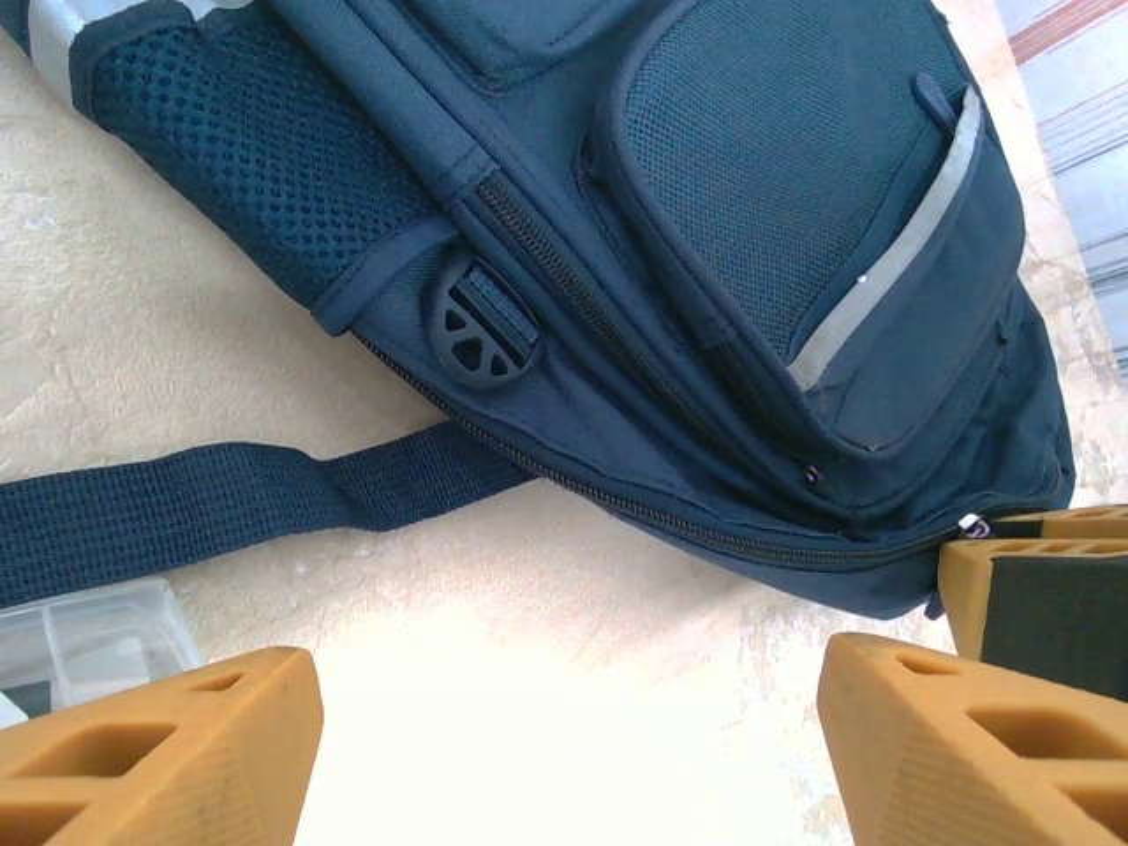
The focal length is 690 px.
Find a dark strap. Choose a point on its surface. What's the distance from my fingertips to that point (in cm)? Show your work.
Where the fingertips would meet: at (562, 669), depth ~ 9.4 cm
Dark strap: at (80, 529), depth ~ 13.7 cm
Forward = object depth - fingertip depth = 13.7 - 9.4 = 4.3 cm
Right of the fingertips ~ -9.7 cm
Down from the fingertips ~ -1.2 cm
Distance = sqrt(forward**2 + right**2 + down**2) = sqrt(4.3**2 + (-9.7)**2 + (-1.2)**2) = 10.7 cm
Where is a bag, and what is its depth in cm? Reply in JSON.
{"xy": [688, 251], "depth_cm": 18.4}
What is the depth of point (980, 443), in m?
0.26
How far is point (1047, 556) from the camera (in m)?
0.17
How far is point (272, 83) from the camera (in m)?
0.15
